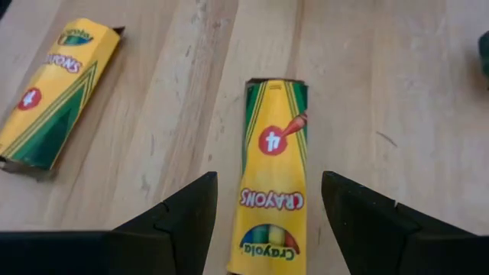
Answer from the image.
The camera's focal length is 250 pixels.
sideways + vertical offset from gripper axis to the yellow-and-green crayon box at pixel (x=270, y=218)
Use centimeters.
0.1 centimetres right, 1.7 centimetres down
